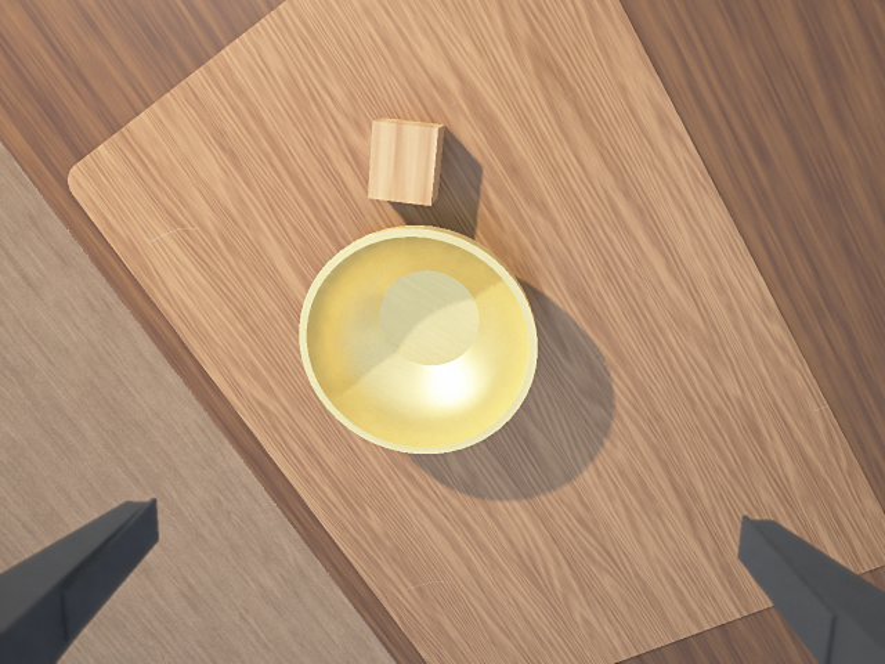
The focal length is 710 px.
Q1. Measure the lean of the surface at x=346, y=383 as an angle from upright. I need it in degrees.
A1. about 25°

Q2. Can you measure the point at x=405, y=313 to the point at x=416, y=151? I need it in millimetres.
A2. about 102 mm

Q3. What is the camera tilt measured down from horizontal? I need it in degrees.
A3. about 68°

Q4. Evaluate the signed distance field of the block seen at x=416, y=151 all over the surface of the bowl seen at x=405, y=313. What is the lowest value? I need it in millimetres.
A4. about 12 mm

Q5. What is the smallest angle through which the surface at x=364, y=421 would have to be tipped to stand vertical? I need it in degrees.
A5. about 7°

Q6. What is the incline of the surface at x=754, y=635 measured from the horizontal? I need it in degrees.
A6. about 0°

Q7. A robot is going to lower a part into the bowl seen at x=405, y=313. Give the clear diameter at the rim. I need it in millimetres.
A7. about 124 mm

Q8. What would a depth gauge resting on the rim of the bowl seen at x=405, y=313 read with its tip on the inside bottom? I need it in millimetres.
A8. about 48 mm

